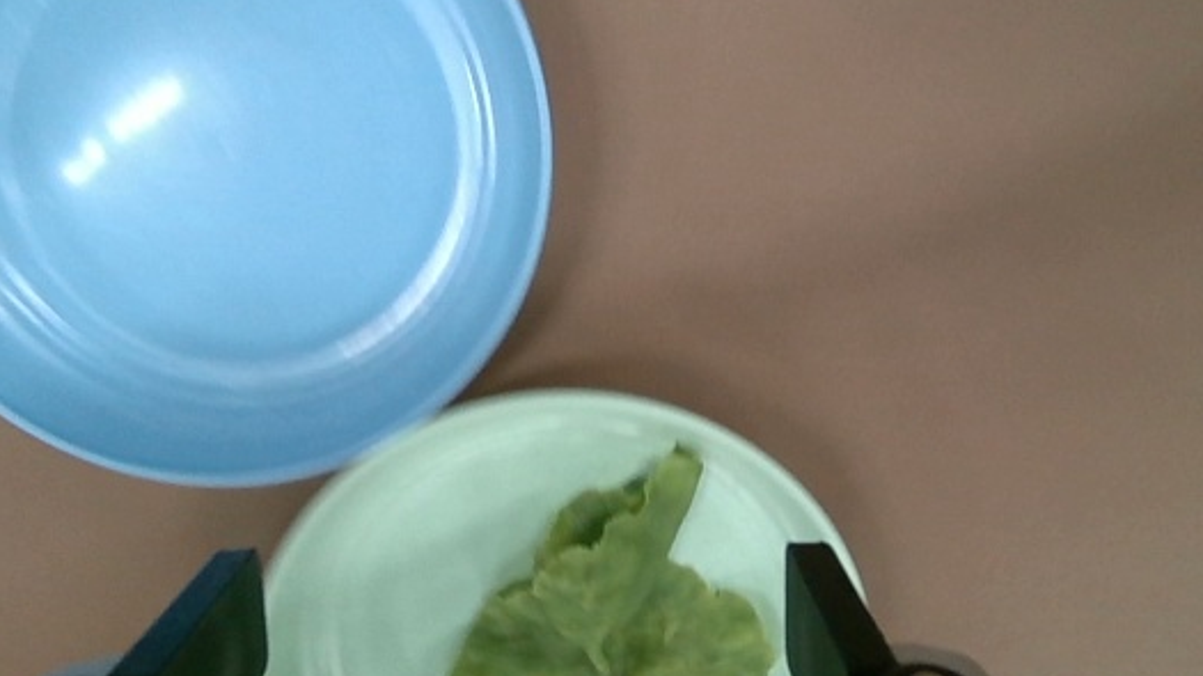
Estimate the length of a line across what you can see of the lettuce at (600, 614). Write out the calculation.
Physical span ≈ 8.2 cm
Opposite edges: (480, 614), (757, 614)
Span in the image = 757 − 480 = 277 px
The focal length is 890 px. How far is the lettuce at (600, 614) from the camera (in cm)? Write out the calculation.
Depth = focal length × physical span ÷ span in the image = 890 × 8.2 ÷ 277 = 26.3 cm
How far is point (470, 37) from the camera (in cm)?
23.4
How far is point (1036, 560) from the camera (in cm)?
28.7
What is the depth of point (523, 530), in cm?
25.5
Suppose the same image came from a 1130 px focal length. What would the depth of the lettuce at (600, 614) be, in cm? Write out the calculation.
Depth = focal length × physical span ÷ span in the image = 1130 × 8.2 ÷ 277 = 33.5 cm
